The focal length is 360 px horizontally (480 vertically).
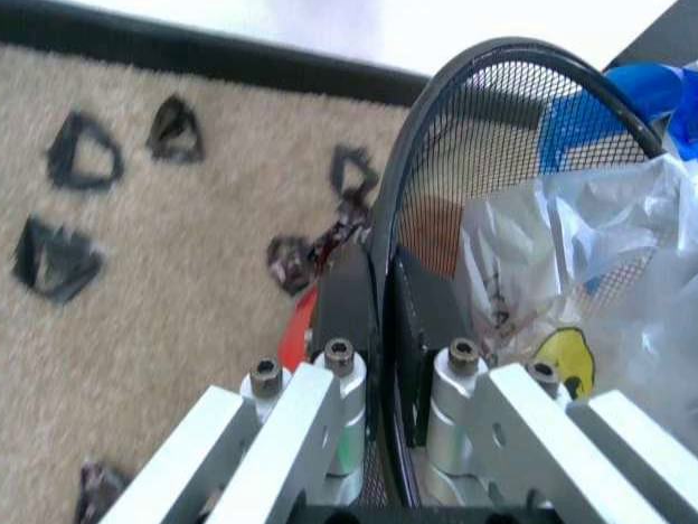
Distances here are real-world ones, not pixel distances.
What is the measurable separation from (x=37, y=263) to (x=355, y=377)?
361mm

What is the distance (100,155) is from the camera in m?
0.36

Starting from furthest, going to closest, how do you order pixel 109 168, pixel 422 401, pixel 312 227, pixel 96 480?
pixel 312 227 → pixel 109 168 → pixel 96 480 → pixel 422 401

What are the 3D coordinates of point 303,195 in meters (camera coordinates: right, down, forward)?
(-0.055, -0.061, 0.446)

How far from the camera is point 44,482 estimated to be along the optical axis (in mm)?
282

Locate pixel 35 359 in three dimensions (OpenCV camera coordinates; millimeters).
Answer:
(-262, 61, 300)

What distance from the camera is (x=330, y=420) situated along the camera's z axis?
0.08 meters

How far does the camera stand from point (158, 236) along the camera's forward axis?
36.5 centimetres

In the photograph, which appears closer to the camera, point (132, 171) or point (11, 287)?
point (11, 287)

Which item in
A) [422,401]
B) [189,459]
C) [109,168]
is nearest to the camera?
[189,459]

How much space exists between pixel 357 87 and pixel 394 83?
0.173 feet

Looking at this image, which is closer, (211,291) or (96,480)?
(96,480)

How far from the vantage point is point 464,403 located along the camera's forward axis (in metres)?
0.08

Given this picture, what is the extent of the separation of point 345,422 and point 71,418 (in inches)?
12.67

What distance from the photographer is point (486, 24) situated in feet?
1.50

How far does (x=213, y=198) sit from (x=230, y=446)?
357mm

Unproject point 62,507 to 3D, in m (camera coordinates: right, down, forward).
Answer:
(-0.226, 0.145, 0.282)

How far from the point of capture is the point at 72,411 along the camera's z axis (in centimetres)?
30.0

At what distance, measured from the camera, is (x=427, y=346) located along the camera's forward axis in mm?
90

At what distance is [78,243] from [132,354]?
0.09 metres

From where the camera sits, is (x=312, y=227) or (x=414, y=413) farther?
(x=312, y=227)

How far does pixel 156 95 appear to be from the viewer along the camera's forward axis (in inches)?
15.67

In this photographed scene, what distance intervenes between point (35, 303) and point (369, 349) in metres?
0.35
